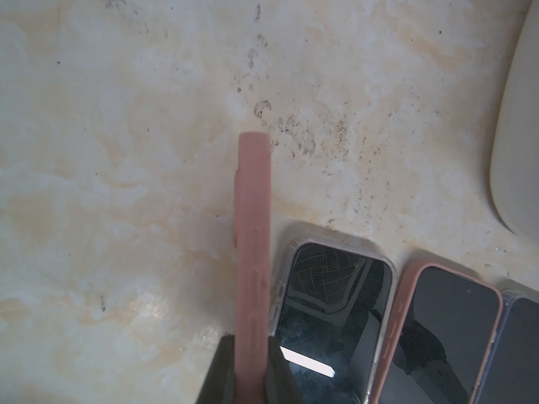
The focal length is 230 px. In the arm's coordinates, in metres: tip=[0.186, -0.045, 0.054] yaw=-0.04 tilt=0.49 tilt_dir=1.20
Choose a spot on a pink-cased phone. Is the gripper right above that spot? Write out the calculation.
Pink-cased phone: at (412, 272)
Where the gripper would land: (240, 339)
Gap right in the image: about 0.124 m
Gap up in the image: about 0.011 m
Image right, in the arm's axes = (cos(yaw), sin(yaw)) = (cos(-0.04), sin(-0.04)) = (0.999, -0.040)
Image up, in the arm's axes = (-sin(yaw), cos(yaw)) = (0.040, 0.999)
Move = gap right * image right + gap up * image up = 0.124 * (0.999, -0.040) + 0.011 * (0.040, 0.999) = (0.124, 0.006) m
Goal = tip + move = (0.186, -0.045) + (0.124, 0.006) = (0.310, -0.039) m
Distance to move = sqrt(0.124^2 + 0.006^2) = 0.124 m
Lined up (within 0.02 m)? 0.124 >= 0.02, so no
